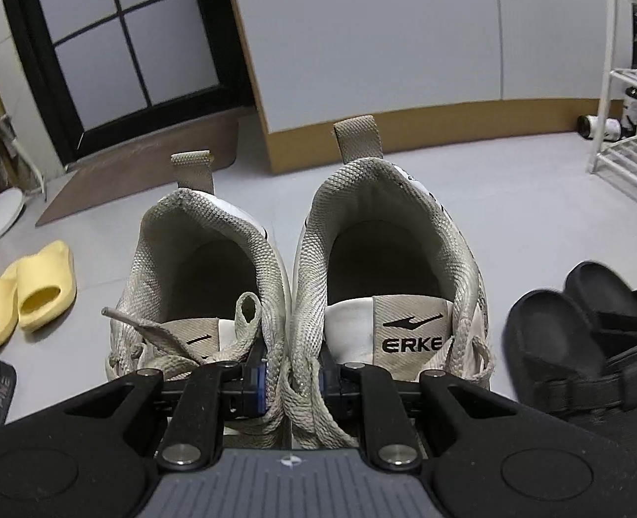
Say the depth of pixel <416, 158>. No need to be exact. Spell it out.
Sixty-eight centimetres.
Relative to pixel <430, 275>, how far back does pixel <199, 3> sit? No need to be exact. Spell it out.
Sixty-nine centimetres.
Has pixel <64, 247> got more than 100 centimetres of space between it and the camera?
No.
